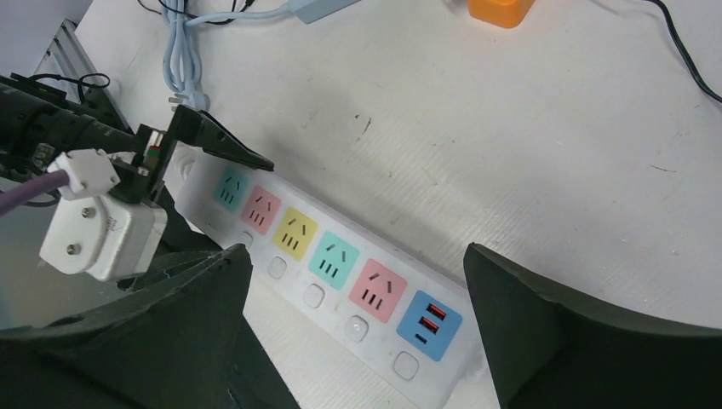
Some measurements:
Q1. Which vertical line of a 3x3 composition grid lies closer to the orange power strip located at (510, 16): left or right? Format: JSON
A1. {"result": "right"}

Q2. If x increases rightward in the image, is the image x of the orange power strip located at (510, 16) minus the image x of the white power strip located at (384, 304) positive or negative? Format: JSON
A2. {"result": "positive"}

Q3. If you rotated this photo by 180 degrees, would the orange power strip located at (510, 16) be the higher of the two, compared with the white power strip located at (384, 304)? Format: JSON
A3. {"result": "no"}

